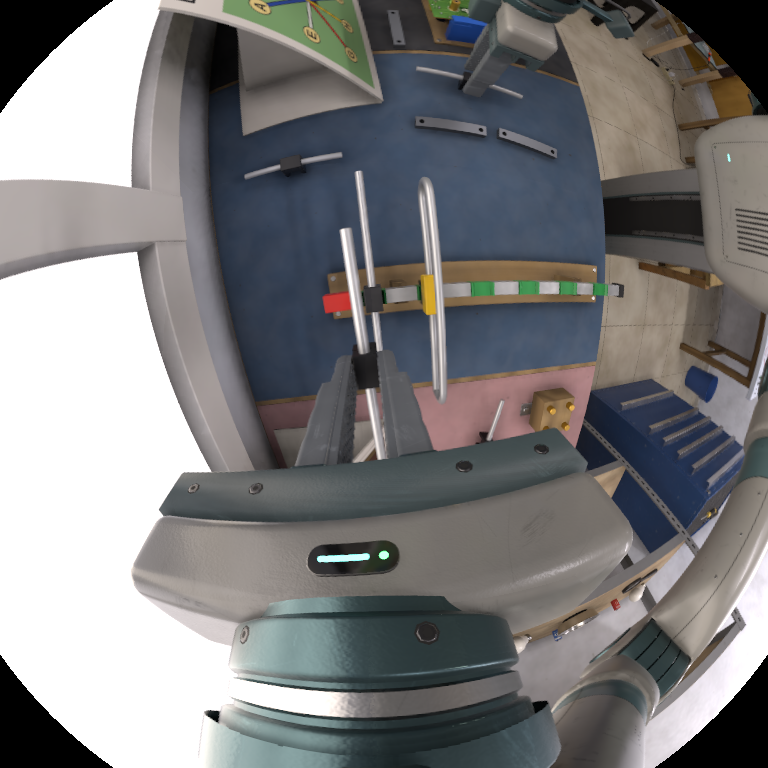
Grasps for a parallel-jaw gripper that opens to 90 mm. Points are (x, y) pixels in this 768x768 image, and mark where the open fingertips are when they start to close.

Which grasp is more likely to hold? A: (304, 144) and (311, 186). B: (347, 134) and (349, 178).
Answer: A

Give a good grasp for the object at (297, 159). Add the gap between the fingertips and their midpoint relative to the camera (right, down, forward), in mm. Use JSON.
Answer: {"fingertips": [[295, 146], [301, 189]], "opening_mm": 66, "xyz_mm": [-108, -273, 272]}

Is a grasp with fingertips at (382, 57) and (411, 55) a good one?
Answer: No

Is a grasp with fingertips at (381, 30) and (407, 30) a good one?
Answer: Yes

